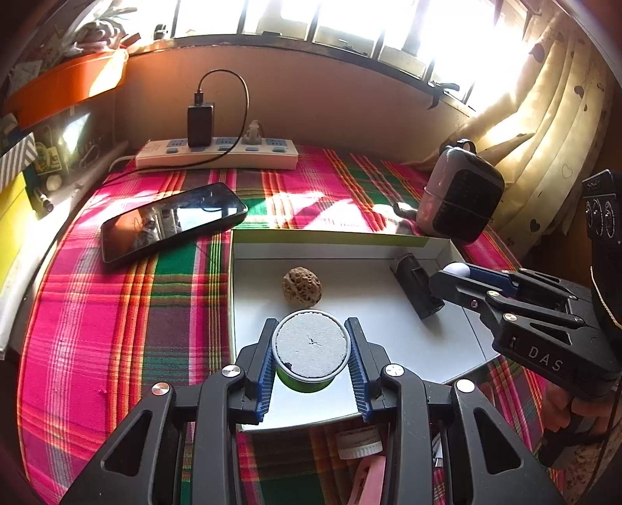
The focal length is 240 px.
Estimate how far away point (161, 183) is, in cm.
26.7
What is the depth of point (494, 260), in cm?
33.0
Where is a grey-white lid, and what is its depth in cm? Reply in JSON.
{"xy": [310, 347], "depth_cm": 9.6}
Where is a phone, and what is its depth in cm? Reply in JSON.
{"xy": [170, 220], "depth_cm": 20.8}
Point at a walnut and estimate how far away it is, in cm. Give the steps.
Location: (301, 284)
Endpoints: (282, 290), (321, 285)
Size in pixels = √((321 - 282)² + (290 - 285)²) = 39 px
Real size ≈ 2.9 cm
Depth = focal length · real size / size in pixels = 240 · 2.9 / 39 = 17.8 cm
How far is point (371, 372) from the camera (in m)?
0.077
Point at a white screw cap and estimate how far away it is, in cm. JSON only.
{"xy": [358, 443], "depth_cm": 10.6}
